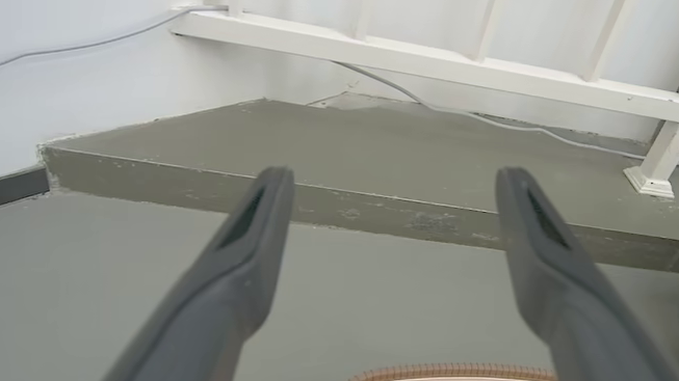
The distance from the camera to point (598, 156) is 0.959 metres.
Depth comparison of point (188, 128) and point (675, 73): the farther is point (675, 73).
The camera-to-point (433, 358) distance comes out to 0.640 metres.
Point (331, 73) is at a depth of 1.003 metres.
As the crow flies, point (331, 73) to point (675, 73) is 0.717 metres.
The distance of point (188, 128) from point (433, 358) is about 0.510 metres.
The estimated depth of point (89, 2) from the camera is 0.651 metres.
